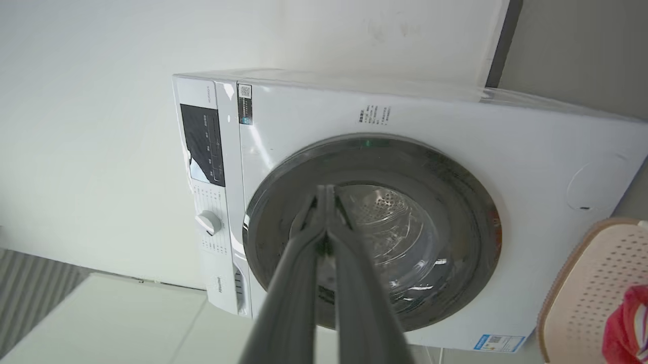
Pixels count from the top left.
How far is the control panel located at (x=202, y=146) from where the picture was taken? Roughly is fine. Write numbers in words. nineteen inches
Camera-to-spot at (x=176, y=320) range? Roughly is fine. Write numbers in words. fifty-three inches
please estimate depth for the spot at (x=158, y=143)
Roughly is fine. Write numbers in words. forty-four inches
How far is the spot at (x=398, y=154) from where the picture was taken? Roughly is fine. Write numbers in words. fifteen inches
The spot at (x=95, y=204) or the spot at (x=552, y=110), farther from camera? the spot at (x=95, y=204)
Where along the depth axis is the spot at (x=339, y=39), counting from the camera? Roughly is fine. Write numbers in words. thirty-five inches
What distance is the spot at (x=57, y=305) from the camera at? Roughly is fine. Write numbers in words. fifty-eight inches
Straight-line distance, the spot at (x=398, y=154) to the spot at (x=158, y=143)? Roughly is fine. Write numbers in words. forty-five inches
